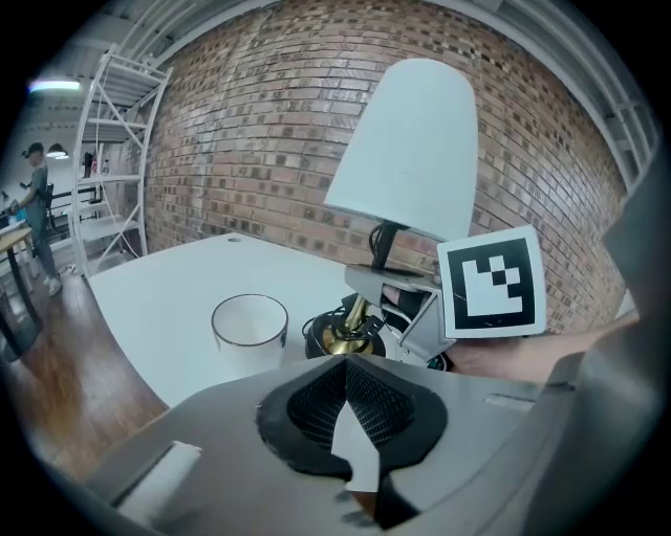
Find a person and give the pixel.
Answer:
[41,208]

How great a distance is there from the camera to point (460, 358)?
95 millimetres

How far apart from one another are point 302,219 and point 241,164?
392 mm

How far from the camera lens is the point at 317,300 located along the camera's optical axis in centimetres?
36.3

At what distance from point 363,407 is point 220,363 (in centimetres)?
19.5

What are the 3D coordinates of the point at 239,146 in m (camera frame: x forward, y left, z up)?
(0.533, 0.443, 0.552)

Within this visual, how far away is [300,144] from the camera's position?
19.91 inches

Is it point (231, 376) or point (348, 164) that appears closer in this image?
point (348, 164)

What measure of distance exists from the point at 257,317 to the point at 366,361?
0.482 ft

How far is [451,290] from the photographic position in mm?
88

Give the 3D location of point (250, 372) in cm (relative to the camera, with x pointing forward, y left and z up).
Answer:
(13.3, 9.1, -10.6)

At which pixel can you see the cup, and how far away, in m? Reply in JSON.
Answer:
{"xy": [249, 320], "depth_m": 0.177}

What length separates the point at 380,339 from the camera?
0.258 metres

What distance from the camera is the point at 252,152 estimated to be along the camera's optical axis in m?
0.537

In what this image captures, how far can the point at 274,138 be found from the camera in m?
0.507

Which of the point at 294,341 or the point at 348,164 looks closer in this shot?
the point at 348,164

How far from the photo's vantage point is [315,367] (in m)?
0.088

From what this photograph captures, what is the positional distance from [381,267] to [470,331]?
0.385ft

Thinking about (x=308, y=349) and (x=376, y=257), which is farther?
(x=308, y=349)
